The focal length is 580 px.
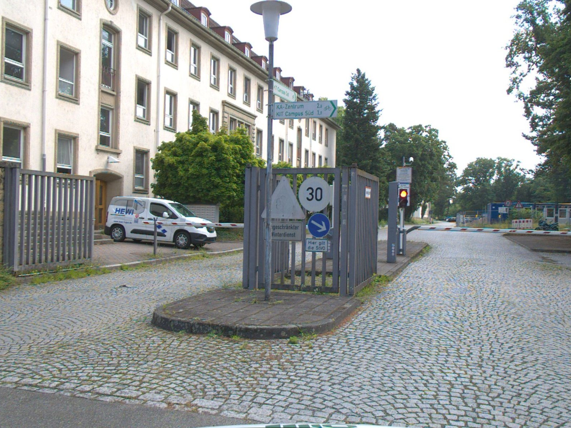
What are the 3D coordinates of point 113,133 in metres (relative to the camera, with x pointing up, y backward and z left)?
(3.68, -27.73, 8.30)

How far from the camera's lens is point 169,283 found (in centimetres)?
1194

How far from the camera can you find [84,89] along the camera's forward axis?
82.9 feet

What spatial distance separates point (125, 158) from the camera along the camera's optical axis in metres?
28.4

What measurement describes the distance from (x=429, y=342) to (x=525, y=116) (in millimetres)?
50582

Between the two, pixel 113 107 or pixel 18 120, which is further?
pixel 113 107

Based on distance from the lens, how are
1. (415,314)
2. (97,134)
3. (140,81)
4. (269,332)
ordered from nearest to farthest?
(269,332) → (415,314) → (97,134) → (140,81)

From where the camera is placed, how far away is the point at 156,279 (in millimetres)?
12765

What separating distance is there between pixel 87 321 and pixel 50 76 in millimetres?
18098

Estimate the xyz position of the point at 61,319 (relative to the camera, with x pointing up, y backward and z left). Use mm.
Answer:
(-1408, -8065, 3145)

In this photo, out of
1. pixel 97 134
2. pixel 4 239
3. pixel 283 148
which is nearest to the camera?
pixel 4 239

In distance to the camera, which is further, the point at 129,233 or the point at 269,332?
the point at 129,233

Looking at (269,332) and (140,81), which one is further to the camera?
(140,81)

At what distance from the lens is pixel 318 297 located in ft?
30.4

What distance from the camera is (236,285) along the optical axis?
38.1 feet

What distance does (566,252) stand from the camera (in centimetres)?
2764

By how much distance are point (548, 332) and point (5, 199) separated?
10.6 metres

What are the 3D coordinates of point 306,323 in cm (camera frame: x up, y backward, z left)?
(-127, -705, -25)

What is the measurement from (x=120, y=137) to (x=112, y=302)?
19.7 metres

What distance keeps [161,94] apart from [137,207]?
10996mm

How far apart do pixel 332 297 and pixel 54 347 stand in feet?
14.2

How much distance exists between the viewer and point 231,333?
268 inches

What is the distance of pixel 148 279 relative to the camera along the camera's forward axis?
41.7 feet
